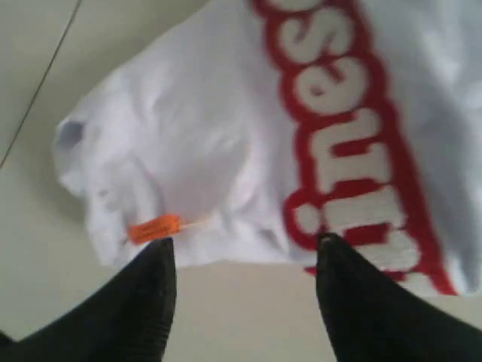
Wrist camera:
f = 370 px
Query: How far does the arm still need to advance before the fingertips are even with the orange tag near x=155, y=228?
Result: Moving straight along its axis, the tool tip reaches the level of the orange tag near x=155, y=228 after 11.2 centimeters.
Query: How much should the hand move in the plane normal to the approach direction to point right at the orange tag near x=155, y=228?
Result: The alignment correction needed for the orange tag near x=155, y=228 in the tool frame is 5.7 centimeters left and 5.2 centimeters down.
